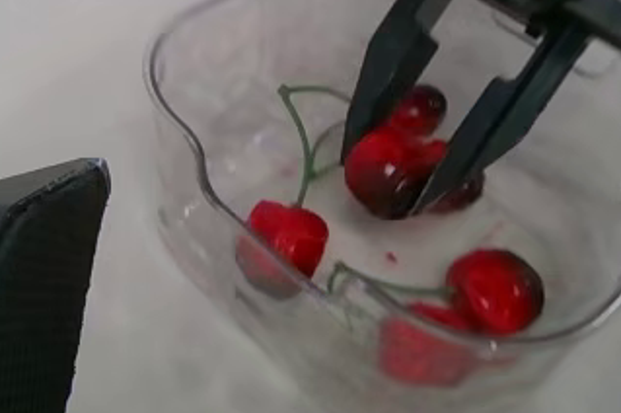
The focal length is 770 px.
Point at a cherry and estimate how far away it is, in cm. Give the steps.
Location: (495, 287)
Opposite edges: (463, 258), (529, 324)
Apparent size = √((529 − 463)² + (324 − 258)²) = 93 px
Physical size ≈ 3.0 cm
Distance from the camera = focal length × physical size / apparent size = 770 × 3.0 / 93 = 24.8 cm
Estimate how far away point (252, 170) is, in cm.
29.1
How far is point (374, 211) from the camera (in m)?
0.281
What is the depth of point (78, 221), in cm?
8.8
